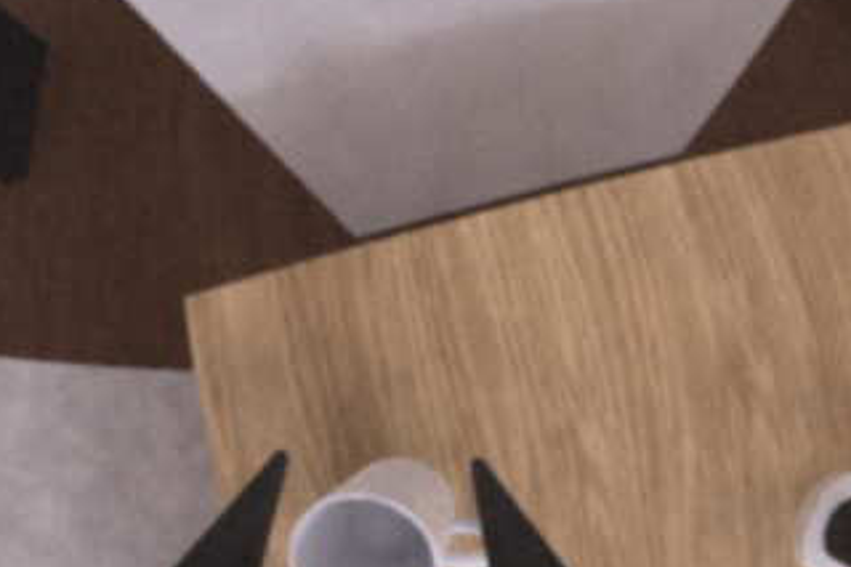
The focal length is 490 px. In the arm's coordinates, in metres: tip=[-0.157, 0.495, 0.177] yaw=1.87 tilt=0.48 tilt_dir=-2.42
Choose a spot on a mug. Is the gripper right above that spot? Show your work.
Mug: at (381, 533)
Where the gripper would land: (439, 412)
Gap right in the image ≈ -0.038 m
Gap up in the image ≈ -0.093 m
Image right, in the arm's axes = (cos(yaw), sin(yaw)) = (cos(1.87), sin(1.87)) = (-0.295, 0.956)
Image up, in the arm's axes = (-sin(yaw), cos(yaw)) = (-0.956, -0.295)
Move = gap right · image right + gap up · image up = -0.038 · (-0.295, 0.956) + (-0.093) · (-0.956, -0.295) = (0.100, -0.009) m
New position = tip + move = (-0.157, 0.495) + (0.100, -0.009) = (-0.057, 0.486) m
Distance to move = √(0.100² + (-0.009)²) = 0.100 m
Lined up (within 0.02 m)? 0.100 ≥ 0.02, so no
